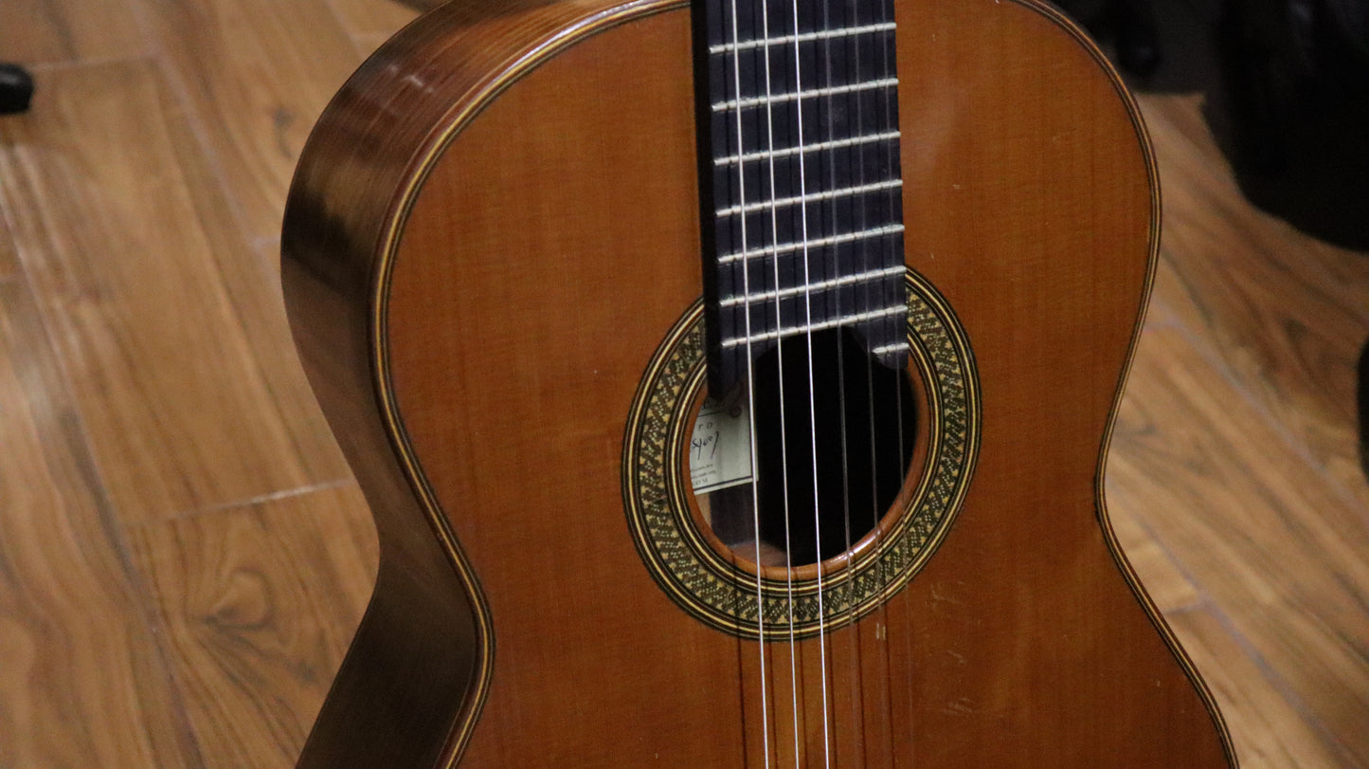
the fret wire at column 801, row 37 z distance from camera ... 73.0 cm.
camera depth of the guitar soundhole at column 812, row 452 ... 84.6 cm.
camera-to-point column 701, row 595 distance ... 78.3 cm.
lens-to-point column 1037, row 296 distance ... 81.4 cm.
